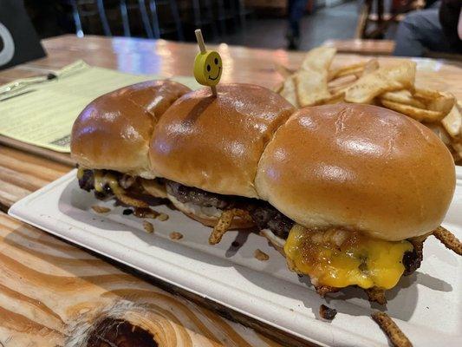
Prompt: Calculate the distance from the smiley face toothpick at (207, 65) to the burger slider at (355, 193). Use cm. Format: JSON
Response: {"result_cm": 9.9}

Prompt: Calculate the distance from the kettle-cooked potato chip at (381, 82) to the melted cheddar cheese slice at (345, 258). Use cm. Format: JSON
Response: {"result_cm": 16.4}

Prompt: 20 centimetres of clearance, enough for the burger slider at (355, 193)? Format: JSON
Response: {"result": true}

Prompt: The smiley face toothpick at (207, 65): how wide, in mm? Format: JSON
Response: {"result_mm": 14}

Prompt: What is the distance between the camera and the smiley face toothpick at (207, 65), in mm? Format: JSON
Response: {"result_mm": 310}

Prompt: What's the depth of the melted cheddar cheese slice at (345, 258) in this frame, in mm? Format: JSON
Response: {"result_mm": 282}

